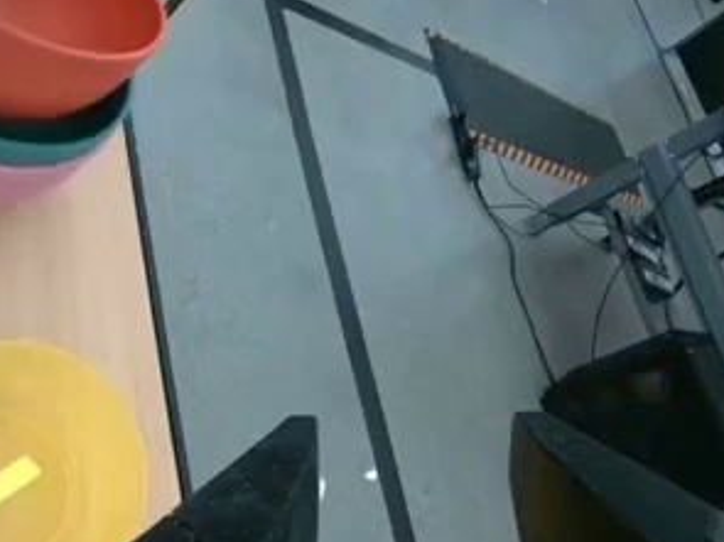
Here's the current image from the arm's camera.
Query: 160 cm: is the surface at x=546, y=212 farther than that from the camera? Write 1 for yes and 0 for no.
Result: 1
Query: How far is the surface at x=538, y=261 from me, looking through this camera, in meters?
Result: About 2.802 m.
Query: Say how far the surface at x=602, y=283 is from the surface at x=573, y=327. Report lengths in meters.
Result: About 0.400 m.
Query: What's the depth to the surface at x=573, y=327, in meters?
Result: About 2.766 m.
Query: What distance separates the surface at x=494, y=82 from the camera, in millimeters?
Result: About 3137 mm.
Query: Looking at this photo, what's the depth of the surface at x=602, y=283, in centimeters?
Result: About 308.3 cm.
